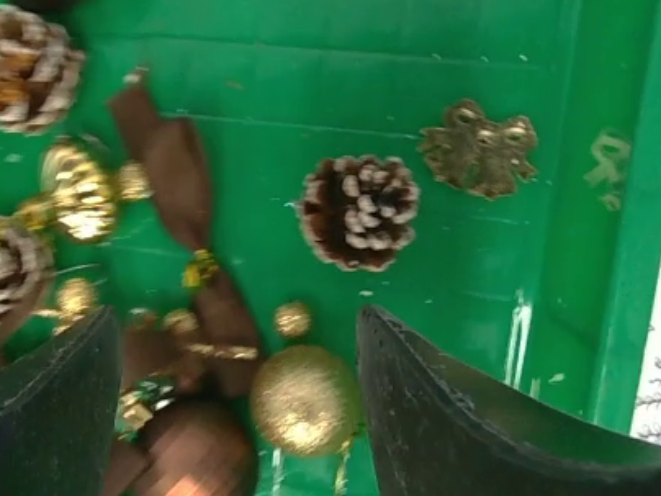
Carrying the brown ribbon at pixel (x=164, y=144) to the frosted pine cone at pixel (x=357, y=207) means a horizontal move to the right in the frame.
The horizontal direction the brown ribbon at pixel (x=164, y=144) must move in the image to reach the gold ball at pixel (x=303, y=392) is right.
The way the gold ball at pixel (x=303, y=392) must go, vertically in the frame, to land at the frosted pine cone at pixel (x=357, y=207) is up.
